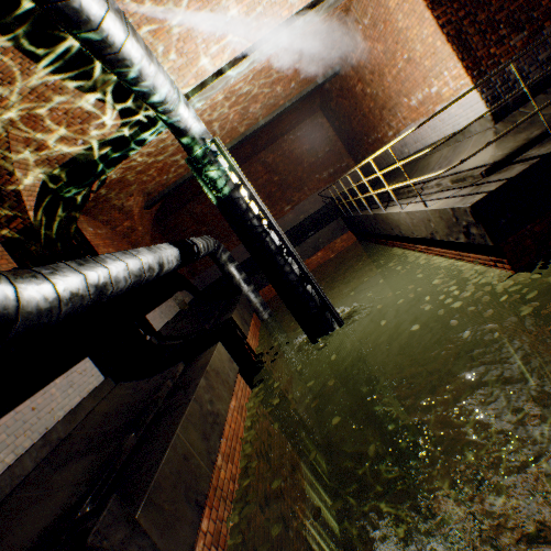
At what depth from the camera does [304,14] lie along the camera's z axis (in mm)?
6623

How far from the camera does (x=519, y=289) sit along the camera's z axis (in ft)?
17.1

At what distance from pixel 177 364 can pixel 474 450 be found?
21.3ft

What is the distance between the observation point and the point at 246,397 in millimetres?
6874

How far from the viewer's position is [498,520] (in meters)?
6.24

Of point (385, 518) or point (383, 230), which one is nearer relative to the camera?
point (385, 518)

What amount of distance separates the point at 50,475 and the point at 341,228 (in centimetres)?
1250

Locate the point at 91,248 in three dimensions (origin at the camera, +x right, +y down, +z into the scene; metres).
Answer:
(-5.08, -0.78, 9.74)

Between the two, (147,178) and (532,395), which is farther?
(147,178)

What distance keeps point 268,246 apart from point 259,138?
9679 mm

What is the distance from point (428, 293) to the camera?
9913 mm

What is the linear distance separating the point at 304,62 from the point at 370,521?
1159 cm

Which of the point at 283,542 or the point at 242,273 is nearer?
the point at 283,542

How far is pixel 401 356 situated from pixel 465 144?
7.43 m

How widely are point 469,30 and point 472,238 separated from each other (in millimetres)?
4383

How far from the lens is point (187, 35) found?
5669 millimetres

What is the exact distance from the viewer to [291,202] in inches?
665

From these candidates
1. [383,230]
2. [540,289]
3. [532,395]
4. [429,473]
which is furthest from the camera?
[383,230]

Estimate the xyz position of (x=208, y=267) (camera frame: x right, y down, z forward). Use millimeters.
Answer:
(-3304, -415, 17374)

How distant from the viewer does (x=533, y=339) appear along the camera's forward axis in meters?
5.80

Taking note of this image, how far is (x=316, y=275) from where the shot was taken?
15.1m

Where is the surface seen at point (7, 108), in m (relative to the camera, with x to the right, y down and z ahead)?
(-3.77, -2.36, 4.87)

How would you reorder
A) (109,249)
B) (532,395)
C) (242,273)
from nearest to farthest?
(532,395) → (109,249) → (242,273)
